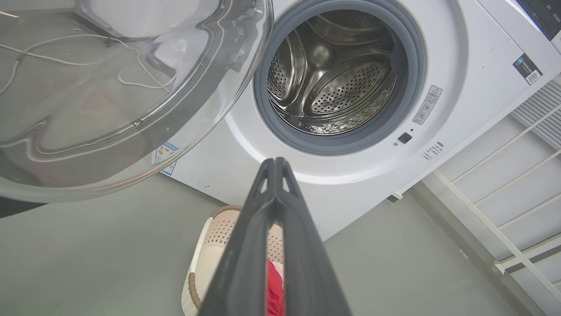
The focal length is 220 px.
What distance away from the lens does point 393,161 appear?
20.66 inches

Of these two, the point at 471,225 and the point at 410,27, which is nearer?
the point at 410,27

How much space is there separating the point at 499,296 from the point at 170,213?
73.03 inches

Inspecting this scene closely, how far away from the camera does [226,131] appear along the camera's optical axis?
0.511 metres

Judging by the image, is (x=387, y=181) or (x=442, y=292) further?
(x=442, y=292)

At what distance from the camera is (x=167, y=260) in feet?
1.647

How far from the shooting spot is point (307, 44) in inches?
29.30

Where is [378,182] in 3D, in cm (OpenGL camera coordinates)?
(25.3, -7.8, -55.0)

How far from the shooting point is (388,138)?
1.644 feet

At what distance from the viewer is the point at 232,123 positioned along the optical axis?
51.3cm

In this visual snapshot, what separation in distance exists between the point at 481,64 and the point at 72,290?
869mm

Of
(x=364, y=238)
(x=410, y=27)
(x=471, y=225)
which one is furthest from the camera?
(x=471, y=225)

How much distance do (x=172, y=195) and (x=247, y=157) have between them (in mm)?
268

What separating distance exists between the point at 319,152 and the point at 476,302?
4.221 ft

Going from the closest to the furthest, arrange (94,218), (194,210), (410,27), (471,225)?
(410,27), (94,218), (194,210), (471,225)

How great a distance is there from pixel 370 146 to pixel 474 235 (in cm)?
168.1

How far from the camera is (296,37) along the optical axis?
2.392ft

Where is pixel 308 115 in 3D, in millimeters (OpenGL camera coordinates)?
(121, 152, -895)

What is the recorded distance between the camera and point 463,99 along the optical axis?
0.412 metres

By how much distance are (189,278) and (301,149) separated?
13.90 inches

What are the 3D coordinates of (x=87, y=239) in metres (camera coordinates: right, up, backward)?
(-0.415, -0.190, -0.449)

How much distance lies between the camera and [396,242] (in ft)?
3.439
